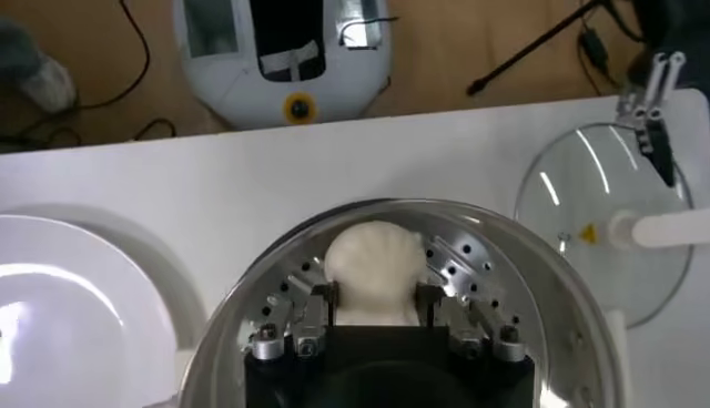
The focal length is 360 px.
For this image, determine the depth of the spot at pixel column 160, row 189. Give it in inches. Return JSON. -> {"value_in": 16.2}
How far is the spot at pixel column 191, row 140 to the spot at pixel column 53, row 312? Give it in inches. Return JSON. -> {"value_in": 9.2}
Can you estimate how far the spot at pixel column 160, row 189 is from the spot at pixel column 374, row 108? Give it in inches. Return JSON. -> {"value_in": 36.0}
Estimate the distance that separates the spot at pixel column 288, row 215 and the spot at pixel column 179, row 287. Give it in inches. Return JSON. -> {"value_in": 5.9}
